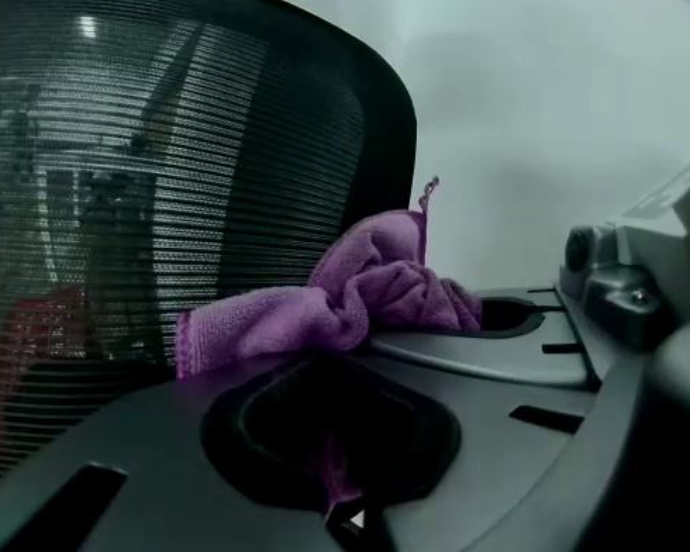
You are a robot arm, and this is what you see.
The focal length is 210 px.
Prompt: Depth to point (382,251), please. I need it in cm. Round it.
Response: About 13 cm

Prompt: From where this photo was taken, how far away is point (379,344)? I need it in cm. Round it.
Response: About 11 cm

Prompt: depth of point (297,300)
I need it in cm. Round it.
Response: About 11 cm

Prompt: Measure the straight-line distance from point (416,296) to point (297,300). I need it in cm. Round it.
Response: About 7 cm

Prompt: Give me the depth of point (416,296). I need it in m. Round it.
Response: About 0.12 m

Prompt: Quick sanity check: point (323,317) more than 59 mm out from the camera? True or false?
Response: True

